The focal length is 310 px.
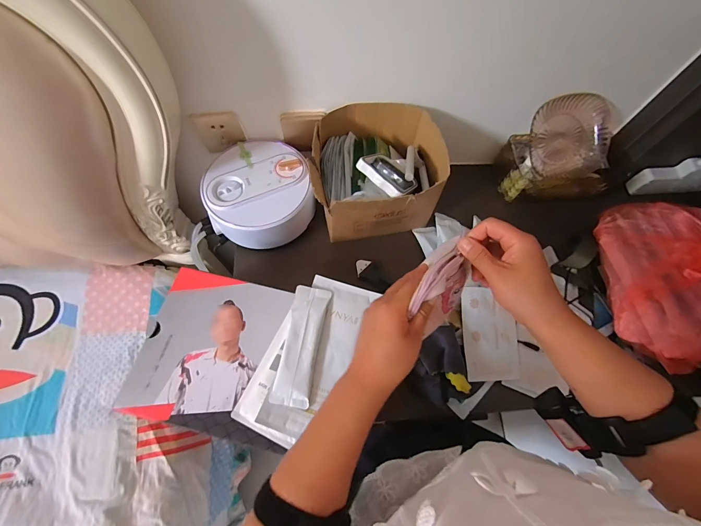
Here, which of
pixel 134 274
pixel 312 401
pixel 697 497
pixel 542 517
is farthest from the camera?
pixel 134 274

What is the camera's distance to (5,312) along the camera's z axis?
2.436ft

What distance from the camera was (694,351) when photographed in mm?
488

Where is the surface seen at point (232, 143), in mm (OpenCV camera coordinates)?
(-234, -236, 614)

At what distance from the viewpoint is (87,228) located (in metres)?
0.59

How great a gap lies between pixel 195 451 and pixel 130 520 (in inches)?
6.35

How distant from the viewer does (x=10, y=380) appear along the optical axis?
2.283ft

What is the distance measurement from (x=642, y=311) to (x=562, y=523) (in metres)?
0.46

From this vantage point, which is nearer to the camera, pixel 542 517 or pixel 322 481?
pixel 542 517

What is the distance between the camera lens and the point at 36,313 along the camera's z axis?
2.441ft

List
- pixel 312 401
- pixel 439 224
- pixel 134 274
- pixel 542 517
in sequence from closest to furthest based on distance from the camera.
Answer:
pixel 542 517, pixel 312 401, pixel 439 224, pixel 134 274

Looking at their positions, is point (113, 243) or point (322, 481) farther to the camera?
point (113, 243)

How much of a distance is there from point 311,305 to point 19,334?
78.2 centimetres

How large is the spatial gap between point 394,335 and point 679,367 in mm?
543

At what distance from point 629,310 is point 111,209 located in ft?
3.04

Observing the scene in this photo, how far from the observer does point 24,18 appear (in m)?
0.32

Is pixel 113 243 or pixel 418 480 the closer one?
pixel 418 480

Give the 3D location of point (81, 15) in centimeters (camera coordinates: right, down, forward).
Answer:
(-26.7, -24.6, 30.8)

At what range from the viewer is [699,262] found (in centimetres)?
48.5

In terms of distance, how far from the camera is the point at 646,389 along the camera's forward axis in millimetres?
265

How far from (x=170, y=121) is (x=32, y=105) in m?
0.14

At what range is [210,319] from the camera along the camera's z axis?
45.4cm

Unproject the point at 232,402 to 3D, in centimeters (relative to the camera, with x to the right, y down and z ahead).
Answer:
(-15.6, 18.3, 41.0)
